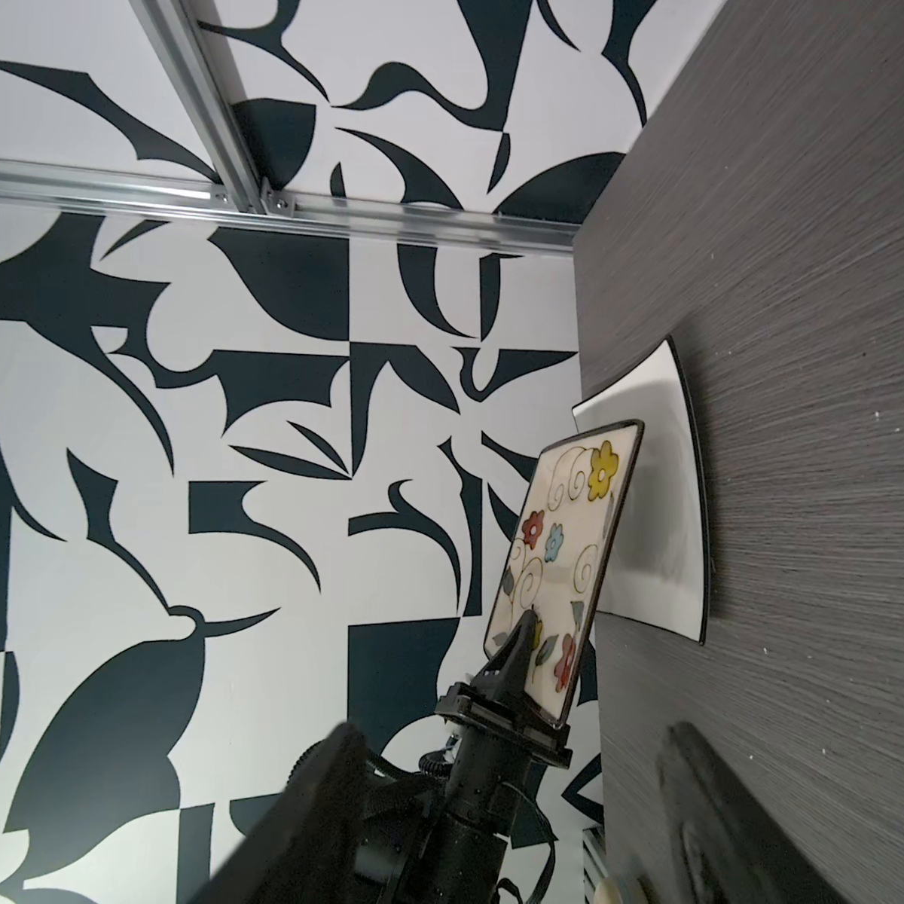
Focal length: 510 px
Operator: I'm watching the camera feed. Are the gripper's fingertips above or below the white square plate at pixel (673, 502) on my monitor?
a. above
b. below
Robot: b.
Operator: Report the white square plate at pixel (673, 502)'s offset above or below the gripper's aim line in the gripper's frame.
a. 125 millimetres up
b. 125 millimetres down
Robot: b.
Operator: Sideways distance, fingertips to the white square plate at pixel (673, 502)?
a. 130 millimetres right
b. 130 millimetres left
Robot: a.
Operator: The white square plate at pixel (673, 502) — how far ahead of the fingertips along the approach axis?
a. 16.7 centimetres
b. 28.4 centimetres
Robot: b.
